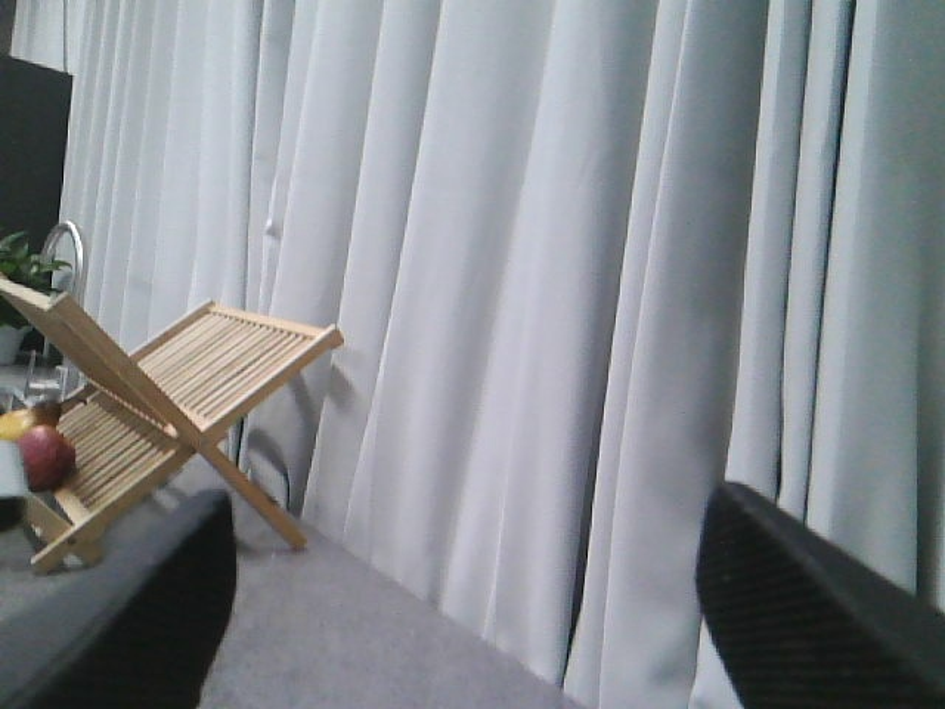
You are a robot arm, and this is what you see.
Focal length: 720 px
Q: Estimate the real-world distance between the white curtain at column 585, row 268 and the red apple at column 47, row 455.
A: Around 0.662 m.
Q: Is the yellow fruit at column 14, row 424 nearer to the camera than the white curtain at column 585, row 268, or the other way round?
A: It looks like the white curtain is nearer.
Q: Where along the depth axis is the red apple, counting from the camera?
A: I'd say 0.855 m.
